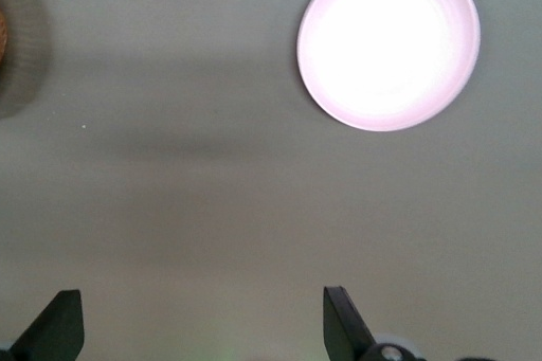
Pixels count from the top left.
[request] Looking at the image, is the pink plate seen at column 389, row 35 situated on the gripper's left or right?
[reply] To grasp the pink plate seen at column 389, row 35, the jaws have to slide right.
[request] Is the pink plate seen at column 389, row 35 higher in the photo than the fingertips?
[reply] Yes.
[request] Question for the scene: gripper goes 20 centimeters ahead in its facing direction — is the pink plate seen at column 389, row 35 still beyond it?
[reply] yes
